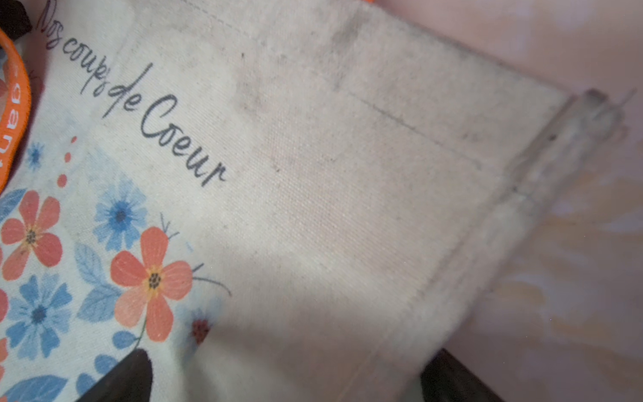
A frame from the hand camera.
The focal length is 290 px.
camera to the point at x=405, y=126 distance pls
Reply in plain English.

The point at x=405, y=126 lies at roughly 3.4 inches from the camera.

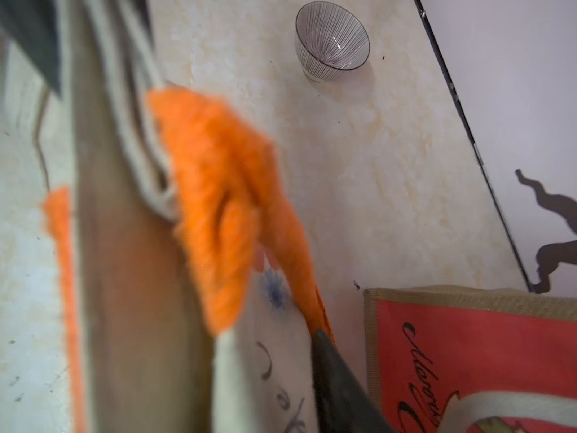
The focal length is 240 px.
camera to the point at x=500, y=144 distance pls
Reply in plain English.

The point at x=500, y=144 lies at roughly 18.3 inches from the camera.

